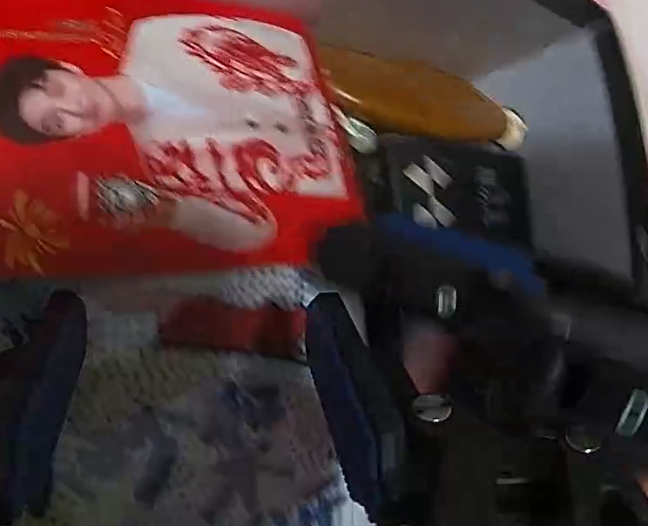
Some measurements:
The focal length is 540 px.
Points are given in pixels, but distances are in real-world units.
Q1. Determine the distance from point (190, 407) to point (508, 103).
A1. 20.6 cm

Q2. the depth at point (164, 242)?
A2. 12.8 cm

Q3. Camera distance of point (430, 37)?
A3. 19.8 cm

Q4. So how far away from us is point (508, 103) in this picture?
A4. 25.0 cm

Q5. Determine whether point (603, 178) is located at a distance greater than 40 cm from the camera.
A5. nope

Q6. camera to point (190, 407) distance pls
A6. 13.6 cm

